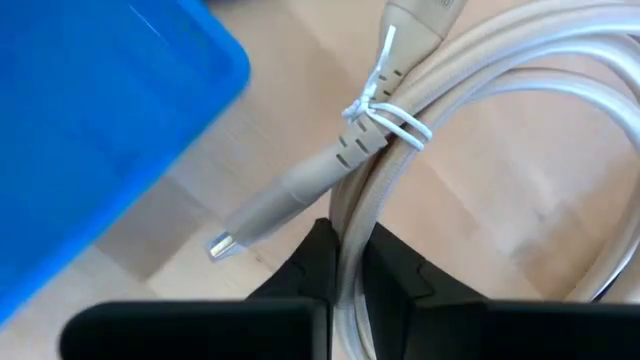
farther target (pixel (234,238), pixel (125,18)):
pixel (125,18)
depth at pixel (450,169):
17.5 cm
viewer distance to pixel (354,205):
8.6 cm
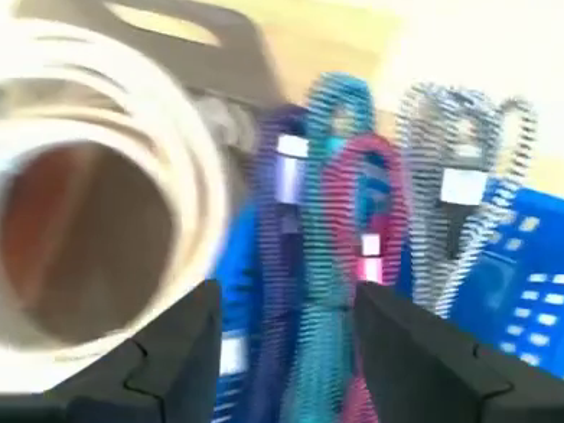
farther target (pixel (483,67), pixel (234,306)):
pixel (483,67)
depth at pixel (329,116):
15.4 cm
viewer distance to pixel (421,403):
7.6 cm
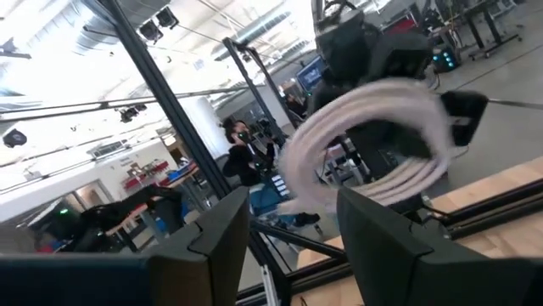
farther target (pixel (49,94), pixel (203,76)):
pixel (203,76)
depth at pixel (495,109):
312.5 cm
viewer distance to pixel (30,79):
281.8 cm
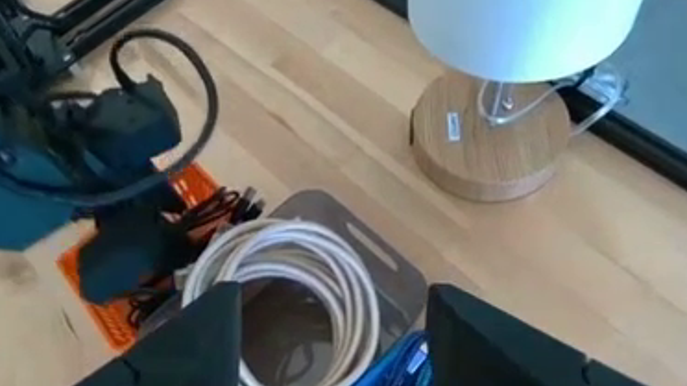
farther target (pixel (614,36), pixel (401,56)):
pixel (401,56)
depth at pixel (543,76):
41.0 cm
viewer distance to pixel (152,130):
38.2 cm
